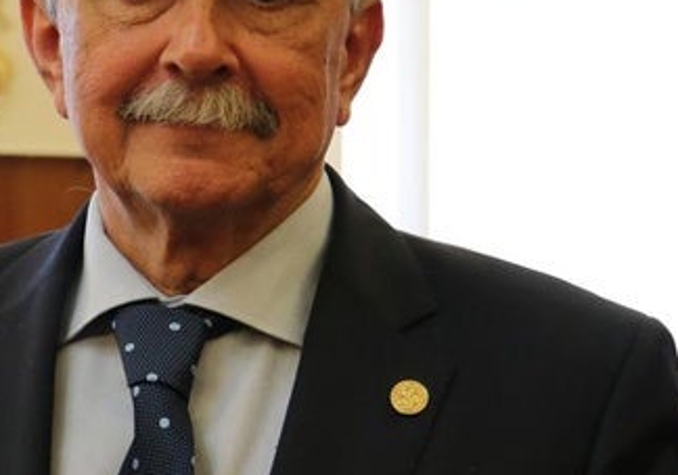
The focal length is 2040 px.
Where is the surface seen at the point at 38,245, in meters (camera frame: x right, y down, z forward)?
(-0.25, 0.01, 1.68)

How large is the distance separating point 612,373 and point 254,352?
0.87 feet

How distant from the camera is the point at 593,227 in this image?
4.02 metres

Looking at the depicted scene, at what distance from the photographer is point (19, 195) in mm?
3790

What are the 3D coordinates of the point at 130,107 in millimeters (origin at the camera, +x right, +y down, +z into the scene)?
(-151, -94, 1475)

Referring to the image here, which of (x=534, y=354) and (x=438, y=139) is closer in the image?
(x=534, y=354)

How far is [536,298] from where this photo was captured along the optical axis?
1535 mm

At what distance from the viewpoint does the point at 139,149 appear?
4.85 ft

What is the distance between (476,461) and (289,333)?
0.58ft

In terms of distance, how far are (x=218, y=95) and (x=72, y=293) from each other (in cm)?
25

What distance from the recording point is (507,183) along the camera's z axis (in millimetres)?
3974

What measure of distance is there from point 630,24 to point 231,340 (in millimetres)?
2652

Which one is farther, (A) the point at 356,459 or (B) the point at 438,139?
(B) the point at 438,139

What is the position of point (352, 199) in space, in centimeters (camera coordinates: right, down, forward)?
(1, -3, 162)

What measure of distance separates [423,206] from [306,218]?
2276mm

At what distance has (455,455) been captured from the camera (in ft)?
4.73

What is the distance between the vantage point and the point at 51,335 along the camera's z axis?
1.55m

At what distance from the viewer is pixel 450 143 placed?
394 centimetres

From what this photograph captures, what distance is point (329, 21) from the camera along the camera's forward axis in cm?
150

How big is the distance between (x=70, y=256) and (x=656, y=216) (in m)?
2.58
